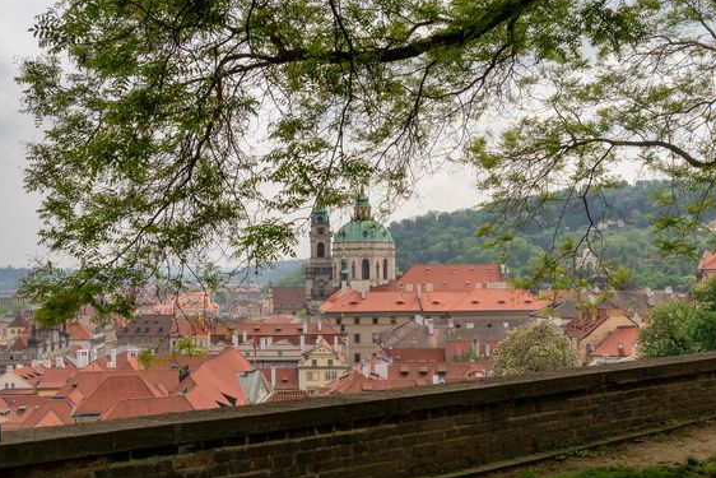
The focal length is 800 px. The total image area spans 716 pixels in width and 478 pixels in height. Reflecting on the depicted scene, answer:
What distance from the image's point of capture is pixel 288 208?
22.8 feet

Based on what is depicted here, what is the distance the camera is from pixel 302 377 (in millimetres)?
76661

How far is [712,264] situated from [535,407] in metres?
51.7

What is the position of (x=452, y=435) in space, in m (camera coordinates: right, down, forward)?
(0.82, 1.70, 6.92)

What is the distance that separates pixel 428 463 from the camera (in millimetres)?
6725

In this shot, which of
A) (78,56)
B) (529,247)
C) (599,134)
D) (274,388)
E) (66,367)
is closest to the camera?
(78,56)

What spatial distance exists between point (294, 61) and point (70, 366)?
171 feet

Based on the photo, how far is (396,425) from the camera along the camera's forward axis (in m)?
6.58

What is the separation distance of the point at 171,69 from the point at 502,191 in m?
4.64

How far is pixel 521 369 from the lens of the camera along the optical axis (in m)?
40.3

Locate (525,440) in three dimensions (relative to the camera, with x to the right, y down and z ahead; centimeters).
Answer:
(157, 188, 746)

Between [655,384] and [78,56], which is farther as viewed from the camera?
[655,384]

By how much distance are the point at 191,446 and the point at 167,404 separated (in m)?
18.4

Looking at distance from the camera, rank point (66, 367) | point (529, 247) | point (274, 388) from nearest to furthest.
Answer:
1. point (529, 247)
2. point (66, 367)
3. point (274, 388)

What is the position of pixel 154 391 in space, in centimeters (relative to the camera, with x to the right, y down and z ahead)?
(-883, 666, 3534)

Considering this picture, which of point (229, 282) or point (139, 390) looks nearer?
point (229, 282)

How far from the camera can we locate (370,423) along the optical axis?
643cm

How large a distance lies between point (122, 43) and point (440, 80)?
10.7ft

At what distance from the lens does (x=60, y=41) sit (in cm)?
607

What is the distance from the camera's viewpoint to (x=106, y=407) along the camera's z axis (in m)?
24.7

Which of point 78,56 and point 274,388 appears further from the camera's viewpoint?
point 274,388

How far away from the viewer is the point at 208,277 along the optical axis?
22.6 ft

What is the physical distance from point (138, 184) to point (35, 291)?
116cm
